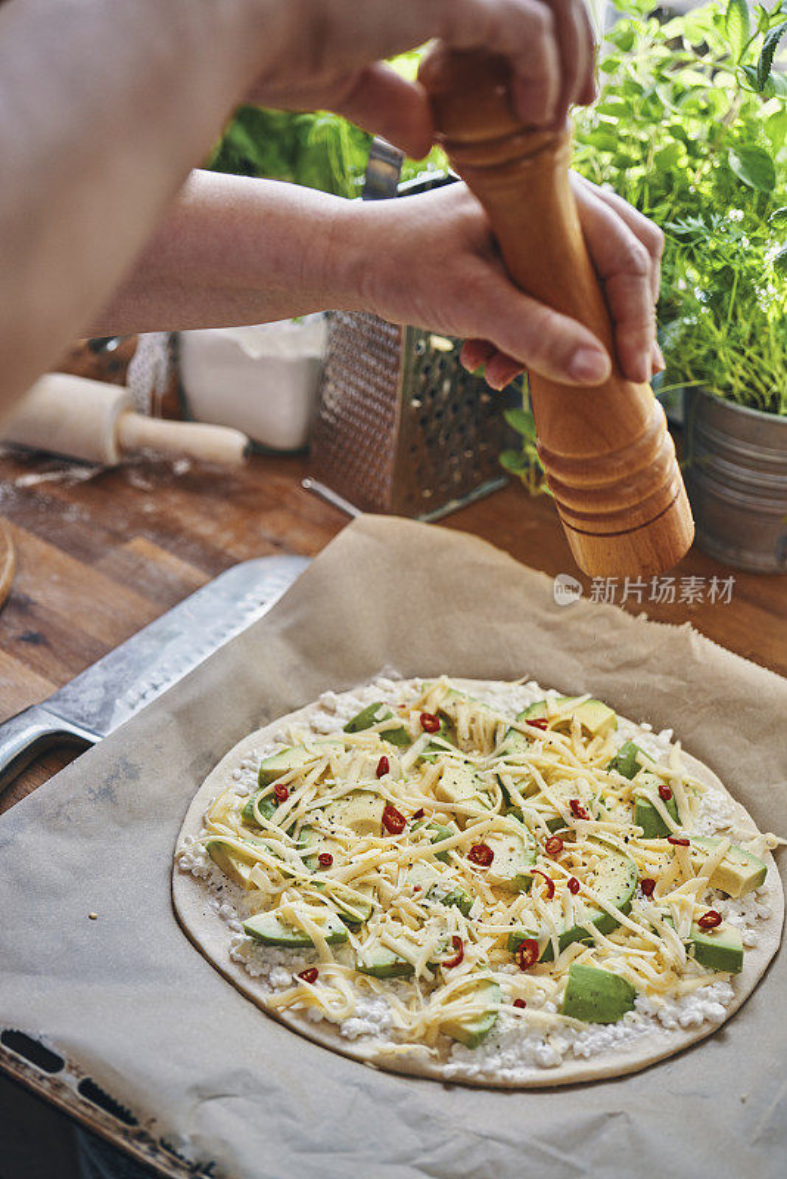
- Depth check: which is nearer the camera, the green avocado slice at pixel [292, 935] or the white jar?
- the green avocado slice
- gripper aperture needed for the white jar?
- 4 inches
- Estimate the distance between the camera and the box grater.
- 42 inches
